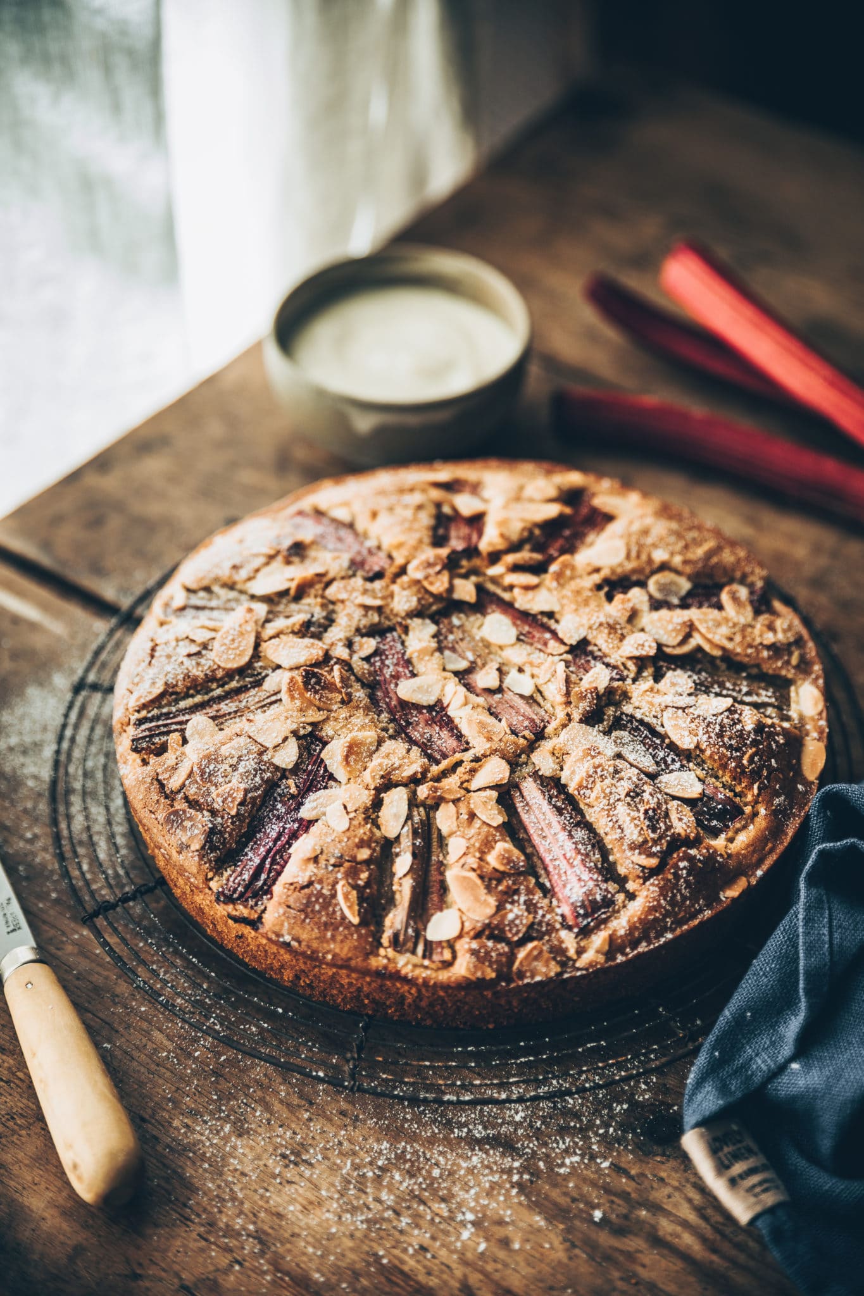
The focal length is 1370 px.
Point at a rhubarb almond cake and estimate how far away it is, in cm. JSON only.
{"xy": [466, 740], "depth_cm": 46.9}
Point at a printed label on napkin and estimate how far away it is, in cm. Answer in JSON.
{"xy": [733, 1168], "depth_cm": 42.3}
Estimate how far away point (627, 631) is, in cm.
49.7
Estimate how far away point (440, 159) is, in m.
0.892
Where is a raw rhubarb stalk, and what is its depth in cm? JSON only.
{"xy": [675, 337], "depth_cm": 66.7}
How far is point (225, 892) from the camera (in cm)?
44.4
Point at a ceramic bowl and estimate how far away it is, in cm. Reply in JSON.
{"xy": [397, 417], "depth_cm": 57.1}
